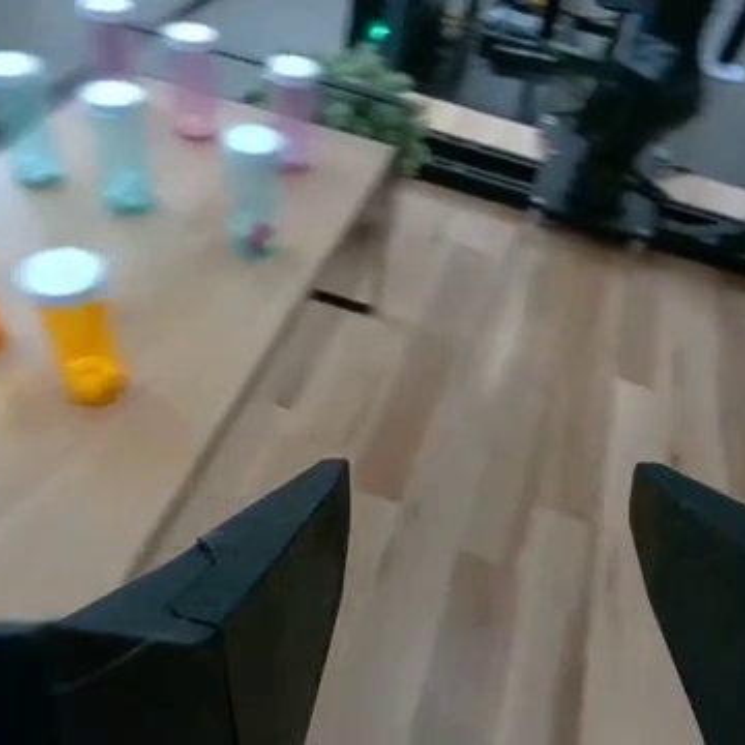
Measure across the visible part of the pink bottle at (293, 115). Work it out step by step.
True size ≈ 6.3 cm
Endpoints: (293, 56), (293, 170)
Apparent size = 170 - 56 = 114 px
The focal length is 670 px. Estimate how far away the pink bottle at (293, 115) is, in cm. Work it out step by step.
Distance from the camera = focal length · true size / apparent size = 670 · 6.3 / 114 = 37.0 cm
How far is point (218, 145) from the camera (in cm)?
40.9
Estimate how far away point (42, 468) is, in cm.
24.6
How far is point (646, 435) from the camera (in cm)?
51.1
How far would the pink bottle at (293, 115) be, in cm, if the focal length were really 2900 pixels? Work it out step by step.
Distance from the camera = focal length · true size / apparent size = 2900 · 6.3 / 114 = 160.3 cm
